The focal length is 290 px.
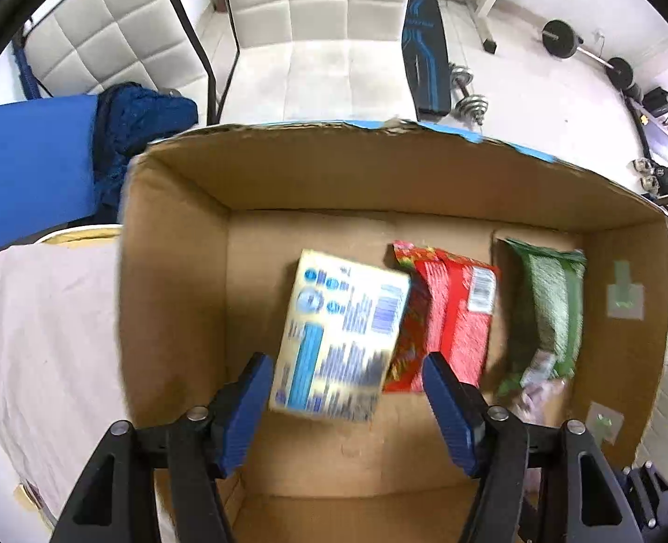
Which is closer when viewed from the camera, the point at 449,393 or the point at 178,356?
the point at 449,393

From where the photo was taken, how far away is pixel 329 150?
0.109 meters

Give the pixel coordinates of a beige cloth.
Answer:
[39,337]

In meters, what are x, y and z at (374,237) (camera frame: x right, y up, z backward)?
(0.027, 0.023, -0.194)

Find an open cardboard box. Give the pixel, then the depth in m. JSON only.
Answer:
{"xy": [171, 290], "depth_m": 0.126}

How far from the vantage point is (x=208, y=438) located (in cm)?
6.6

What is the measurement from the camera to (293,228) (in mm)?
195

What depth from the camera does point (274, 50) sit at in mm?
524

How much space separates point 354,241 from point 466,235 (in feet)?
0.277

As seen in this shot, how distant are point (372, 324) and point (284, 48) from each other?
69.3cm

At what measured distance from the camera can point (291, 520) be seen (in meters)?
0.156

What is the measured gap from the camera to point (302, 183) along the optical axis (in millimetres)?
148

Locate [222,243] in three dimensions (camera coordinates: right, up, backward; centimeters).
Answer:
(-7.6, 2.0, -18.4)

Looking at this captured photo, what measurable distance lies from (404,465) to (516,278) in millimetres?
175

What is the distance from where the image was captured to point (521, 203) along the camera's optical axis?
15.0 centimetres

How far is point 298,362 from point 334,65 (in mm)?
641

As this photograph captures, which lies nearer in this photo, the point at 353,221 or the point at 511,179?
the point at 511,179

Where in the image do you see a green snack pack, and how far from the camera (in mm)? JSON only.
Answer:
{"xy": [548, 309], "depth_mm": 154}

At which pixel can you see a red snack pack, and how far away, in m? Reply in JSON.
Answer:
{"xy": [450, 317], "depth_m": 0.166}

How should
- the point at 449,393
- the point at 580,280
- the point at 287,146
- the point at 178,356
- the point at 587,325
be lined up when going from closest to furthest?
the point at 449,393 → the point at 287,146 → the point at 178,356 → the point at 580,280 → the point at 587,325

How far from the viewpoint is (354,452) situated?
0.190 meters
